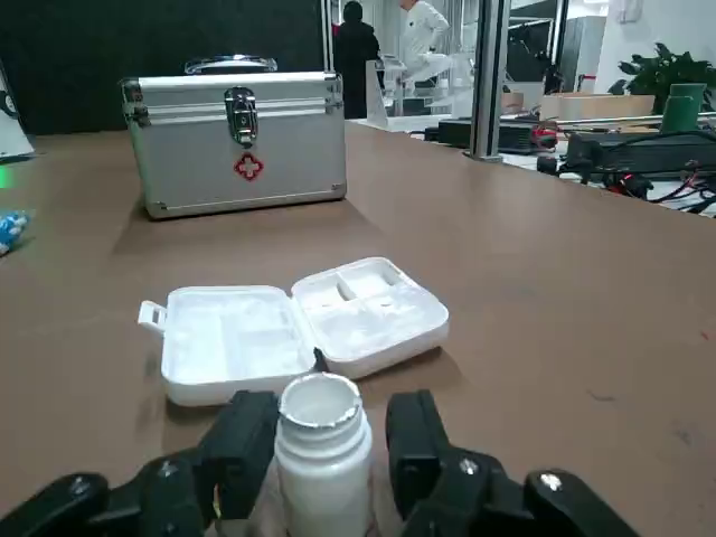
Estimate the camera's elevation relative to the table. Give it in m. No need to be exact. 0.15 m
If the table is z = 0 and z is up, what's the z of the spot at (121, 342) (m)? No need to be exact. 0.00 m
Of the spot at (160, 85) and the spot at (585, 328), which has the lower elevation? the spot at (585, 328)
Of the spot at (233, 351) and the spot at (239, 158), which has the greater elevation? the spot at (239, 158)
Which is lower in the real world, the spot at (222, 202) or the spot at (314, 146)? the spot at (222, 202)
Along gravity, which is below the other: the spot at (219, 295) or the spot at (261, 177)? the spot at (219, 295)
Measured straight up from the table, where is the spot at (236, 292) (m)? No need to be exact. 0.02 m
